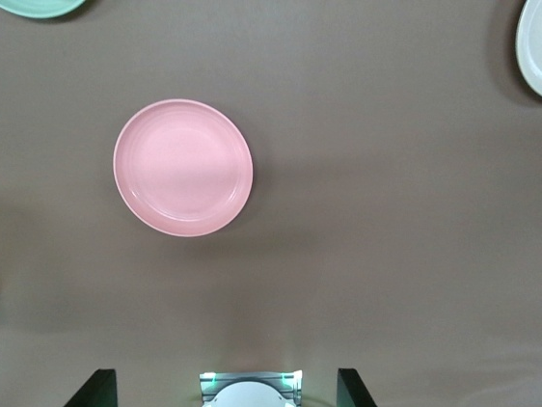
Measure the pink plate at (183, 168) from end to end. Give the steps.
Actual size ~ 19.8 cm
Edges: (114, 167), (252, 167)
Size in pixels = 252 - 114 = 138 px
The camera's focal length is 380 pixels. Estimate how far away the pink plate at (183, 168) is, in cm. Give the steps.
Depth = focal length * actual size / size in pixels = 380 * 19.8 / 138 = 54.5 cm
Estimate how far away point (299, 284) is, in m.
0.63
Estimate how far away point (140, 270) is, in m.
0.62
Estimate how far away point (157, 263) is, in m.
0.62
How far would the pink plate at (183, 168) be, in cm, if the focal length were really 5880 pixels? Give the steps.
Depth = focal length * actual size / size in pixels = 5880 * 19.8 / 138 = 843.7 cm
